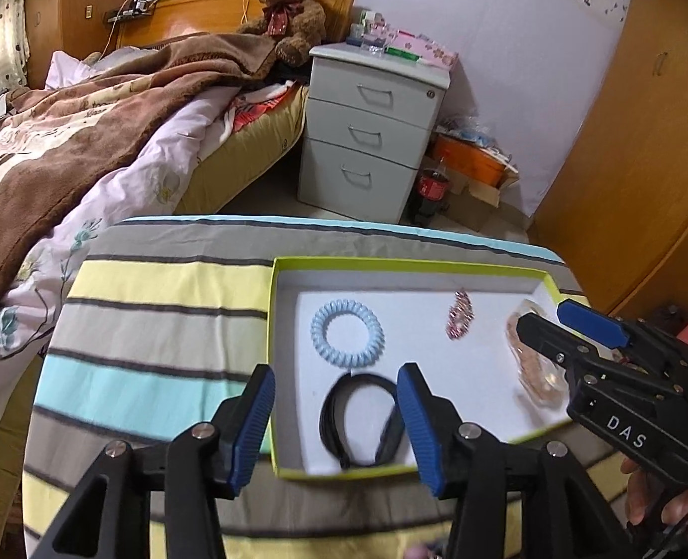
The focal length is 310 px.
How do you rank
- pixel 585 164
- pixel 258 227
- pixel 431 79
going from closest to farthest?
pixel 258 227, pixel 431 79, pixel 585 164

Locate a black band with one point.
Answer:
(339, 422)

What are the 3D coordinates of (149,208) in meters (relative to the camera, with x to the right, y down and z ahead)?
(-0.306, -0.115, 0.408)

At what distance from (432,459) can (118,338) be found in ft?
0.74

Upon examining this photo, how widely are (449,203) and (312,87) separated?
682mm

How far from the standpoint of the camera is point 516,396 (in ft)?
0.70

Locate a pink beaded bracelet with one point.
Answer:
(460, 320)

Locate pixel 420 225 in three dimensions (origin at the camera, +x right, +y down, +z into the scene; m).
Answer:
(0.294, -0.208, 1.144)

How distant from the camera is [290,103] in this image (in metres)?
0.81

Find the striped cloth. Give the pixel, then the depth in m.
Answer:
(159,327), 0.198 m

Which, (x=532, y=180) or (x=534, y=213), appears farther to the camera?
(x=534, y=213)

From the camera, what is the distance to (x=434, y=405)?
0.09 meters

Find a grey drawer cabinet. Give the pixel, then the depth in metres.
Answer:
[370, 137], 0.860 metres

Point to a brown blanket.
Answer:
[64, 147]

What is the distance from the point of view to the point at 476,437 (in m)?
0.07

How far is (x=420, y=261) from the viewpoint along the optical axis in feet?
0.80

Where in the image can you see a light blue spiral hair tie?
(347,335)

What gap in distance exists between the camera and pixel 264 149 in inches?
30.02

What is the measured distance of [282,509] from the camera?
14.0cm

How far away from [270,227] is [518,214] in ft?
4.58

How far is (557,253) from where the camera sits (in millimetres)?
945

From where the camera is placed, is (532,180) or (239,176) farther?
(532,180)

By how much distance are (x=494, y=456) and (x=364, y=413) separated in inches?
5.25
